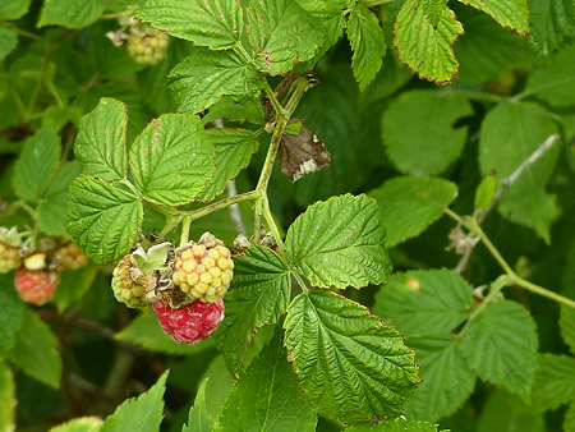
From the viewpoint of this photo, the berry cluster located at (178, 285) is 27.5 centimetres away.
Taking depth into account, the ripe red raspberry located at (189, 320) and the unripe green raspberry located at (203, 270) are 1.9 centimetres apart.
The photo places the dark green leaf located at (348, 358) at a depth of 29.2 centimetres.
